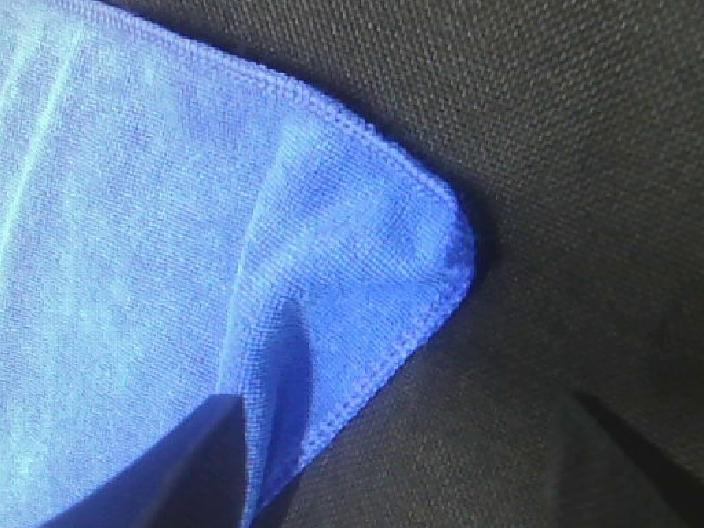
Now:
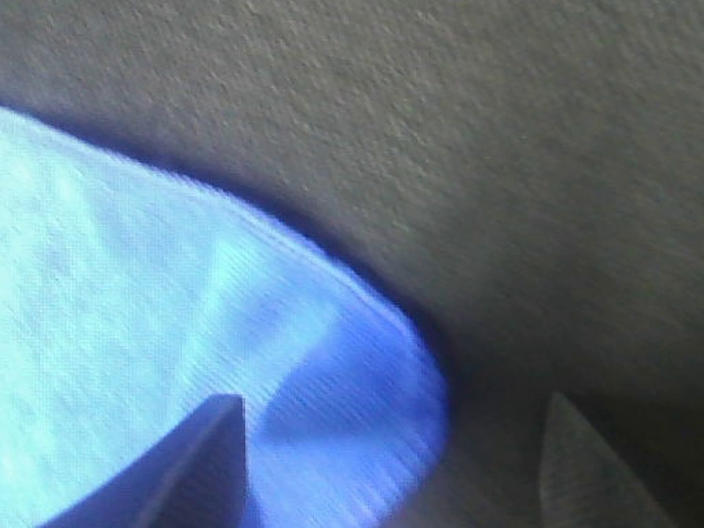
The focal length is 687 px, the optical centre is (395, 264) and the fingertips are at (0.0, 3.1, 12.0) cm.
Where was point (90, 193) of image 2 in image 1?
[170, 76]
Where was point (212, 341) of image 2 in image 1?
[275, 205]
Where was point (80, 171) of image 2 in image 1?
[162, 56]
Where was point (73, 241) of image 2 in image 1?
[152, 120]
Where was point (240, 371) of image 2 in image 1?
[299, 230]
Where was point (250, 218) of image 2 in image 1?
[312, 99]
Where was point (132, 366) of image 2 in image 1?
[201, 229]
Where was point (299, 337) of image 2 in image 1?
[350, 201]
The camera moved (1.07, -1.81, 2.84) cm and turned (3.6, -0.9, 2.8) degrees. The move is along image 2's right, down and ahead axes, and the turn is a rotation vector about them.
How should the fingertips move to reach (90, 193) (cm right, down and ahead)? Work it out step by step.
Match in image 1: (170, 76)
Lens distortion: small
Without the rotation = (170, 76) rotated by (-3.6, 0.9, -2.8) degrees = (177, 133)
Parallax in x = 177 - 90 = 87 px
Pixels from centre = 177 - 395 = -218 px
Depth = (focal length · move right - pixels from centre · move ahead) / parallax = (687 · 1.07 - (-218) · 2.84) / 87 = (735.09 - (-619.12)) / 87 = 1354.21 / 87 = 15.6 cm
Right of the camera = (x - centre x) · depth / focal length = (90 - 395) · 15.6 / 687 = -6.9 cm
Down from the camera = (y - centre y) · depth / focal length = (193 - 264) · 15.6 / 687 = -1.6 cm
From the fingertips = (right, down, depth) - fingertips = (-6.9, -1.6, 15.6) - (0.0, 3.1, 12.0) = (-6.9, -4.7, 3.6) cm
Between the fingers? no
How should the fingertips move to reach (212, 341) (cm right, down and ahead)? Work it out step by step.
Match in image 1: (275, 205)
Lens distortion: small
Without the rotation = (275, 205) rotated by (-3.6, 0.9, -2.8) degrees = (285, 254)
Parallax in y = 254 - 341 = -87 px
Pixels from centre = 254 - 264 = -10 px
Depth = (focal length · move down - pixels from centre · move ahead) / parallax = (687 · (-1.81) - (-10) · 2.84) / (-87) = (-1243.47 - (-28.4)) / (-87) = -1215.07 / (-87) = 14.0 cm
Right of the camera = (x - centre x) · depth / focal length = (212 - 395) · 14.0 / 687 = -3.7 cm
Down from the camera = (y - centre y) · depth / focal length = (341 - 264) · 14.0 / 687 = 1.6 cm
From the fingertips = (right, down, depth) - fingertips = (-3.7, 1.6, 14.0) - (0.0, 3.1, 12.0) = (-3.7, -1.5, 2.0) cm
Between the fingers? no
